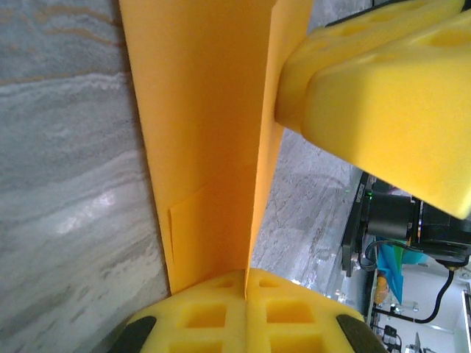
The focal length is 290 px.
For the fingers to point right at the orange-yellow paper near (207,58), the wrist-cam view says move up.
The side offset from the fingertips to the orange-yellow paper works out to 0.3 inches left.
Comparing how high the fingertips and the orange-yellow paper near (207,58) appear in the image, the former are lower.
